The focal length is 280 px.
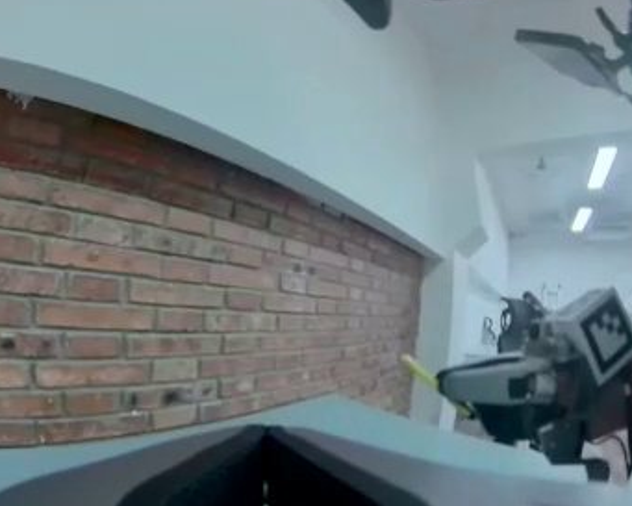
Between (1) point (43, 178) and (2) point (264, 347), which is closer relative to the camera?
(1) point (43, 178)

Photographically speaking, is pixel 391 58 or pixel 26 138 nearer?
pixel 26 138

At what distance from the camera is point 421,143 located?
1344 millimetres

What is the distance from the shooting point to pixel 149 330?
48.1cm

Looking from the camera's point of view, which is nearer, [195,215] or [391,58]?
[195,215]

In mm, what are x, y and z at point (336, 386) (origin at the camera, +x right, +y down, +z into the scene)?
(86, 482, 957)

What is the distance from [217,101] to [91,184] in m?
0.288

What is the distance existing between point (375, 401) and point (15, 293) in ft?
4.400

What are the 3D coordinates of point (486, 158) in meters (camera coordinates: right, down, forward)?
(1.070, -0.606, 1.672)

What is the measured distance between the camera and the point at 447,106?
1.766 metres

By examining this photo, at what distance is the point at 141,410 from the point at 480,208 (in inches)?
70.56

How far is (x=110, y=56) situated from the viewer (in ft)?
1.130

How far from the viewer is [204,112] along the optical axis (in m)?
0.479

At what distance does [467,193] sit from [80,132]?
178.2 centimetres

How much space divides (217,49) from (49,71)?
1.081ft

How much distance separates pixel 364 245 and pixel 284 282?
475mm

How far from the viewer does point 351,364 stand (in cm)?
103.5

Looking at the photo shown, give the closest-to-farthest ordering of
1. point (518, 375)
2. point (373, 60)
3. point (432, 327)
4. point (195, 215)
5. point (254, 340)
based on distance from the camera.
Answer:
point (518, 375) < point (195, 215) < point (254, 340) < point (373, 60) < point (432, 327)

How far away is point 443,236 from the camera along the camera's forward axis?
153.2 cm

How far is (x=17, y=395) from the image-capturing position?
270 millimetres

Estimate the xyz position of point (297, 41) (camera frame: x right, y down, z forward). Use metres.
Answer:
(-0.030, -0.585, 0.702)

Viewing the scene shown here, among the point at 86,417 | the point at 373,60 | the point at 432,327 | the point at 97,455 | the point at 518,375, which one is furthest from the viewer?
the point at 432,327

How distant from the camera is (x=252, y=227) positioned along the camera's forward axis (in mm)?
714
